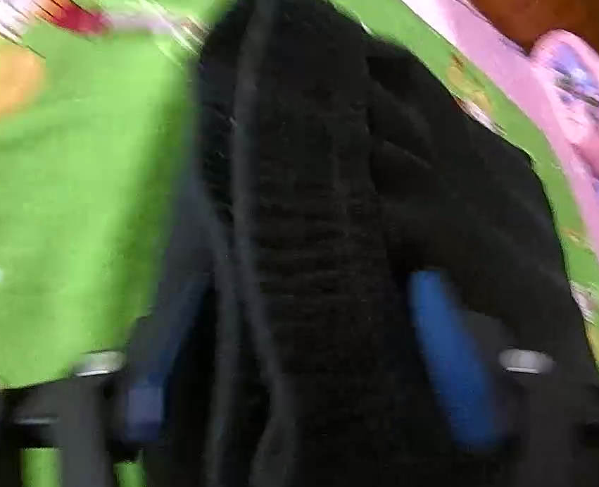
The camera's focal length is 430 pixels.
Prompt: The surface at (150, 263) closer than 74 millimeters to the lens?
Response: No.

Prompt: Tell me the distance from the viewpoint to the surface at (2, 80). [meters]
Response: It's 0.136 meters away.

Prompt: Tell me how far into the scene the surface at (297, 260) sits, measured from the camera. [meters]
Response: Maybe 0.095 meters.

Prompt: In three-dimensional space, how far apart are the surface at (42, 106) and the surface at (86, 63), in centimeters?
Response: Approximately 3.4 centimeters.

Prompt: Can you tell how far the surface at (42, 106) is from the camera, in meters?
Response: It's about 0.145 meters away.

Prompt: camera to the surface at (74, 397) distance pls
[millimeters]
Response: It's about 66 millimeters away.

